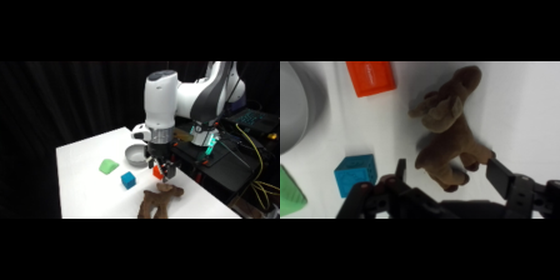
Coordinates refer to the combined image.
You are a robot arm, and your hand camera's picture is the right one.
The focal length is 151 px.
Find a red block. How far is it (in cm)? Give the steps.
Position in the image: (371, 76)
Opposite edges: (351, 80), (391, 70)
Size in pixels = √((391 - 351)² + (80 - 70)²) = 41 px
Actual size ≈ 5.7 cm
Distance = focal length · actual size / size in pixels = 151 · 5.7 / 41 = 21.0 cm
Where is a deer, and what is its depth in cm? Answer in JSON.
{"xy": [450, 134], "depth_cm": 24.3}
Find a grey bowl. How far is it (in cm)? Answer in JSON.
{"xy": [299, 106], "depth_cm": 26.5}
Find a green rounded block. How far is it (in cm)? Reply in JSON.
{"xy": [289, 193], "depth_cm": 29.2}
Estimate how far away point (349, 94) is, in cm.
26.4
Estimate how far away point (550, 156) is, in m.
0.324
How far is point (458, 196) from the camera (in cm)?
34.4
